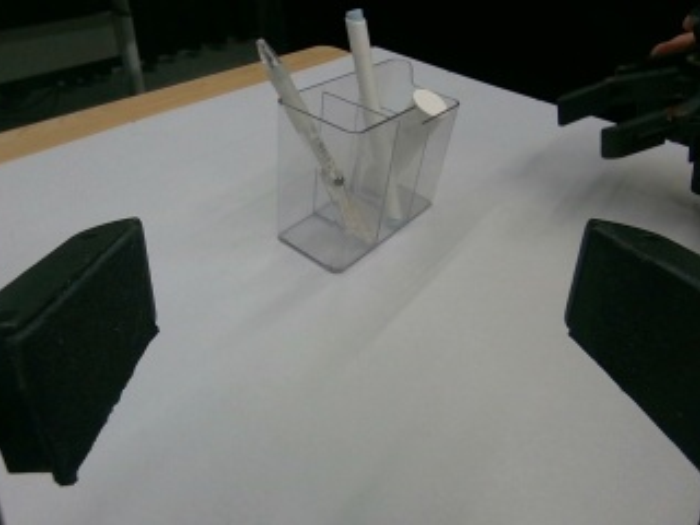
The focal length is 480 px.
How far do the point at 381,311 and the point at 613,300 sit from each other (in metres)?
0.21

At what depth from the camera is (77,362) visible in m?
0.07

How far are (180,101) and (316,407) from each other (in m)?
0.44

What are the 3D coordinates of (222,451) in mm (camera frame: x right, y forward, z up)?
(-59, 217, -88)

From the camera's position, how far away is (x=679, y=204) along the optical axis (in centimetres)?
43.7

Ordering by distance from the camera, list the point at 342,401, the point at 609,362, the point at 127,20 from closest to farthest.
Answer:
the point at 609,362 < the point at 342,401 < the point at 127,20

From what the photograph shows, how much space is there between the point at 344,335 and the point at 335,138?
112mm

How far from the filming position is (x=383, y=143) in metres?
0.28

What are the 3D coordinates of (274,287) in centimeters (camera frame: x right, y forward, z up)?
(-4.9, 30.3, -1.6)

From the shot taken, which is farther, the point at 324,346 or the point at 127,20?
the point at 127,20

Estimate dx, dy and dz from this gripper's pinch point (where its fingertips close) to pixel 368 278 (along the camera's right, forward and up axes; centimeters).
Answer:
(0.8, 20.7, -0.9)

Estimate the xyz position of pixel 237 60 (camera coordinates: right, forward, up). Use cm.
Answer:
(-60.3, 250.2, 108.1)

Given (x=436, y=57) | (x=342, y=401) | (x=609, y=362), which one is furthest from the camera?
(x=436, y=57)

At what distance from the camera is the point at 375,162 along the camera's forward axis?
11.11 inches

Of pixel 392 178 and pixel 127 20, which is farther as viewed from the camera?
pixel 127 20

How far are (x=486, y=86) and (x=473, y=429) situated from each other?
1.701ft

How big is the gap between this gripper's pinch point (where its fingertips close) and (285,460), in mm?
142

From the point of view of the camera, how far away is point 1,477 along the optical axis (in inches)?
7.66

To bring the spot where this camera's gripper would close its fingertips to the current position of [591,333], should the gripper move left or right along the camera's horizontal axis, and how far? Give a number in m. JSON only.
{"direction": "right", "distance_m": 0.042}

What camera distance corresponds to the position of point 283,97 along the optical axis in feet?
0.90

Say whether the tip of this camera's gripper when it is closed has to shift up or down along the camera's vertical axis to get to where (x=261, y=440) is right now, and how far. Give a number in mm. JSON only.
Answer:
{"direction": "down", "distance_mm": 83}

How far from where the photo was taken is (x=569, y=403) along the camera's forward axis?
260mm

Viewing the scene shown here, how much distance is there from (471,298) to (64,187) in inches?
12.57

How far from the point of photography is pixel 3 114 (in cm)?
178.9

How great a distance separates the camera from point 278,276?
311 mm

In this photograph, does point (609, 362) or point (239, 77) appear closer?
point (609, 362)

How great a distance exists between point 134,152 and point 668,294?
16.86 inches
